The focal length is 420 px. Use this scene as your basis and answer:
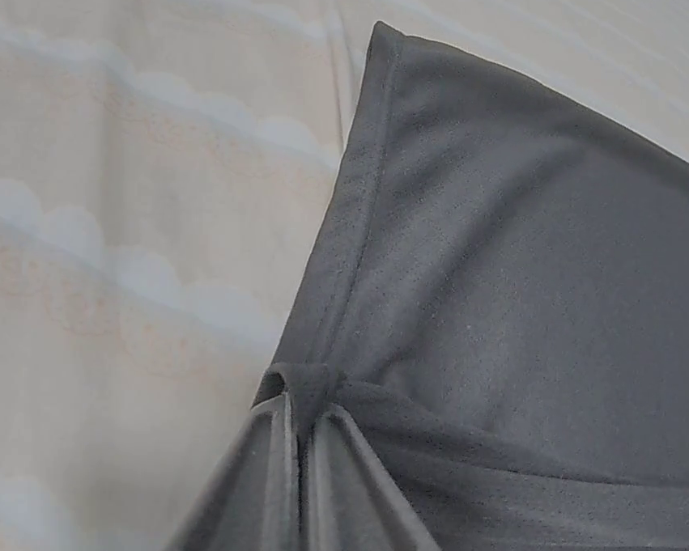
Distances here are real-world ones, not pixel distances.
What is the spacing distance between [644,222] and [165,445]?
23.5 centimetres

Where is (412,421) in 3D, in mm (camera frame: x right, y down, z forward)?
(20, 43, 123)

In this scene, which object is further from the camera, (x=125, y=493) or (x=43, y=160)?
(x=43, y=160)

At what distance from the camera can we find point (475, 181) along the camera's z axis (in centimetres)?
17.0

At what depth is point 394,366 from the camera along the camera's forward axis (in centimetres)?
13.1

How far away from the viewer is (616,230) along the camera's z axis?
187mm

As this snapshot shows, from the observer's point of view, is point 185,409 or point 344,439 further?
point 185,409

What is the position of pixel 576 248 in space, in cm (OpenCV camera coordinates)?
(10.2, -0.9, 17.4)

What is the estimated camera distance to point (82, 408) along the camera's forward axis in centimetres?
10.4

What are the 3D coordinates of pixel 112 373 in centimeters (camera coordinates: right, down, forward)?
(-6.6, 3.0, 11.1)

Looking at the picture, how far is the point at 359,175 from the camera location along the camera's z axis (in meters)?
0.157

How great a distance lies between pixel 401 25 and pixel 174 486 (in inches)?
9.66

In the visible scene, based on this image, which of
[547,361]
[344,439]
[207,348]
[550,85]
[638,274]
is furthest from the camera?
[550,85]

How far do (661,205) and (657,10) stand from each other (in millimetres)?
476

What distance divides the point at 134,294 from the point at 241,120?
0.270ft

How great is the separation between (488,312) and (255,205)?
0.092 metres

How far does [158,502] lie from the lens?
10.3 cm

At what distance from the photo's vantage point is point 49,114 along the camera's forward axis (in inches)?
5.17

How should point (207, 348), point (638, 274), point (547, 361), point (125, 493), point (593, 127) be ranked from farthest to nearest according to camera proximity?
point (593, 127), point (638, 274), point (547, 361), point (207, 348), point (125, 493)

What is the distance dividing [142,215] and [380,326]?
0.086m

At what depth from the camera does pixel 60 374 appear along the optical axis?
0.344ft

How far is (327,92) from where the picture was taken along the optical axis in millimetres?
177

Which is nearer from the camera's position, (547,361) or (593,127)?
(547,361)
